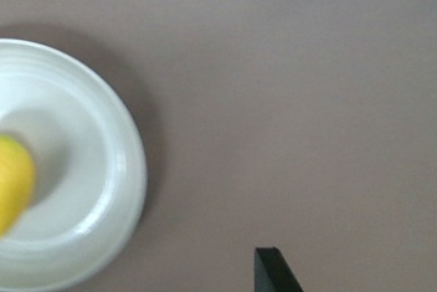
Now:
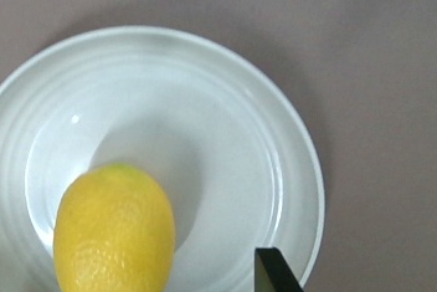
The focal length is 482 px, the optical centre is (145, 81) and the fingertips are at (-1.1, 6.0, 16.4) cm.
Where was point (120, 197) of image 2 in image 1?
out of view
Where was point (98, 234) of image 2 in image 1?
out of view
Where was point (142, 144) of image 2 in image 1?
[31, 126]
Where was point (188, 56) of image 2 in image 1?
[79, 77]
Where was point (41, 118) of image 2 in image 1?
out of view
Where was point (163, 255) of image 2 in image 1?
[15, 207]
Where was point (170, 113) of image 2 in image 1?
[57, 111]
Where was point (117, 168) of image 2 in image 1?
[3, 139]
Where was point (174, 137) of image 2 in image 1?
[55, 128]
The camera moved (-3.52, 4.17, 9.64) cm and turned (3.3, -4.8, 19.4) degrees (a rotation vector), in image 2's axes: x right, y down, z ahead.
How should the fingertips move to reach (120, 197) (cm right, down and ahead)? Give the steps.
In image 1: out of view, so can't triangulate
Estimated depth ≈ 23.5 cm
Right of the camera = (x − centre x) × depth ÷ focal length = (120 − 145) × 23.5 ÷ 482 = -1.2 cm
Down from the camera = (y − centre y) × depth ÷ focal length = (197 − 81) × 23.5 ÷ 482 = 5.7 cm
Offset = (right, down, depth) − fingertips = (-1.2, 5.7, 23.5) − (-1.1, 6.0, 16.4) = (-0.1, -0.3, 7.1) cm
Would closing now pinch that exact spot? no
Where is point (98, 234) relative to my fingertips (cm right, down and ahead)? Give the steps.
In image 1: out of view, so can't triangulate
Estimated depth ≈ 22.9 cm
Right of the camera = (x − centre x) × depth ÷ focal length = (98 − 145) × 22.9 ÷ 482 = -2.2 cm
Down from the camera = (y − centre y) × depth ÷ focal length = (234 − 81) × 22.9 ÷ 482 = 7.3 cm
Offset = (right, down, depth) − fingertips = (-2.2, 7.3, 22.9) − (-1.1, 6.0, 16.4) = (-1.1, 1.3, 6.5) cm
Would closing now pinch that exact spot? no
